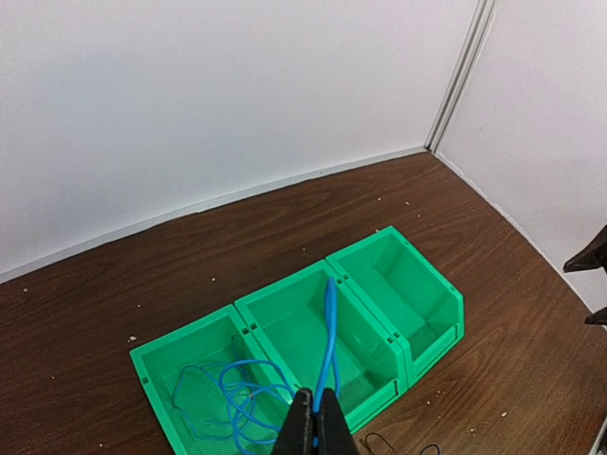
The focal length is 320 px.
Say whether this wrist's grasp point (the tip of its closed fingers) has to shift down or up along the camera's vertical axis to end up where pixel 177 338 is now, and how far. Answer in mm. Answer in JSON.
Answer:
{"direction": "down", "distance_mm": 47}

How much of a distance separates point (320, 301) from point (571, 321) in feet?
1.643

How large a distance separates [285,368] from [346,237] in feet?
0.908

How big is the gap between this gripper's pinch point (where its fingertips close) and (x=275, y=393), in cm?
21.3

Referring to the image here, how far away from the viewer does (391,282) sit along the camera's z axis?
0.461 meters

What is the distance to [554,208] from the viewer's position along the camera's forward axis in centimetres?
55.8

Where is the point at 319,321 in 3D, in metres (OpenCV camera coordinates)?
(0.010, 0.110, 0.404)

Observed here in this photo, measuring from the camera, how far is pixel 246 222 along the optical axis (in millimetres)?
506

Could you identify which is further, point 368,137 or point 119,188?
point 368,137

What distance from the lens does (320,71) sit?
478 millimetres

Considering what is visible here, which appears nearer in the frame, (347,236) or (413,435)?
(413,435)

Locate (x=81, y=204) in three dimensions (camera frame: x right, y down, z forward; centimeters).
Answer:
(-34.9, -4.9, 39.6)

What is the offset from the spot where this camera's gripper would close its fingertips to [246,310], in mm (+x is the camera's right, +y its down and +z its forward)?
(-68, 22, 223)

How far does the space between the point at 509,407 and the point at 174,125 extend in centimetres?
62.6

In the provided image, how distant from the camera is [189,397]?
0.312 meters

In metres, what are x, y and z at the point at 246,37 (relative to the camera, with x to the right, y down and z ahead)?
(-0.089, -0.272, 0.371)

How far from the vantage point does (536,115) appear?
1.753 ft

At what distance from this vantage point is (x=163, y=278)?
0.414 meters

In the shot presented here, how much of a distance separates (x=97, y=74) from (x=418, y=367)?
20.64 inches

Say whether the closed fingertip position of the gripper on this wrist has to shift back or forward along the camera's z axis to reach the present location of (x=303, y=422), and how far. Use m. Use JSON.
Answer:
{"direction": "back", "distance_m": 0.022}

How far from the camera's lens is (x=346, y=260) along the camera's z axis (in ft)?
1.307

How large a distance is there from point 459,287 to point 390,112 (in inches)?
15.57

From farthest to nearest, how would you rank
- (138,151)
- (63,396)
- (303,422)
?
(138,151)
(63,396)
(303,422)

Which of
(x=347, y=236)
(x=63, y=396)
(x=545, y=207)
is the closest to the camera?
(x=63, y=396)

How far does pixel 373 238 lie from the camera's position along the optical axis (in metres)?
0.414

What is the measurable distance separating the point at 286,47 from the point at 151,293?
40.2cm
